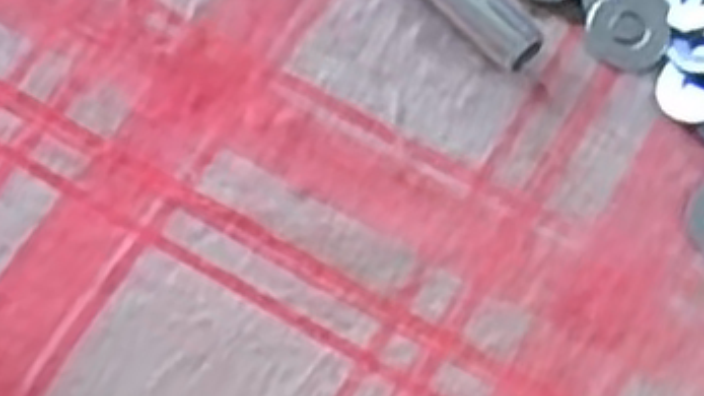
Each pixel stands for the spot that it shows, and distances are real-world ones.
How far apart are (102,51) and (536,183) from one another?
102 mm

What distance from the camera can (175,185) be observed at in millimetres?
293

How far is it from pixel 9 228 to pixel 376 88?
8.4cm

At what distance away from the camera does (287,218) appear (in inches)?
11.42

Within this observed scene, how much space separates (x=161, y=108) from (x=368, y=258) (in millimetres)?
57

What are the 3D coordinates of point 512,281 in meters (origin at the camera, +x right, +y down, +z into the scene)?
(0.034, 0.018, 0.283)

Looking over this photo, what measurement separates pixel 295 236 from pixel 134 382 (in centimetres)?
4.4

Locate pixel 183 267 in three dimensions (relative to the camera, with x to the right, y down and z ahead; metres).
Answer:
(-0.035, 0.014, 0.286)

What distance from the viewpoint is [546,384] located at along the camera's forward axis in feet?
0.906

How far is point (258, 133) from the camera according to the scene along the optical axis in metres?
0.297

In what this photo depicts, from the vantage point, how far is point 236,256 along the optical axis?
0.941 ft

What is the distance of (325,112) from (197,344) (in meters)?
0.058

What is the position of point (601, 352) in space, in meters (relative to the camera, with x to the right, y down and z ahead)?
(0.052, 0.032, 0.278)

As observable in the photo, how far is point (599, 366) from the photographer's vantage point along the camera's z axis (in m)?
0.277

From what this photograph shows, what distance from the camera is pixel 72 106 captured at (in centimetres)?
30.0

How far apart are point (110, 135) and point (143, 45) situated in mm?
22

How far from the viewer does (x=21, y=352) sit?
0.926 feet

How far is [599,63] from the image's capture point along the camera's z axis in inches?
11.73
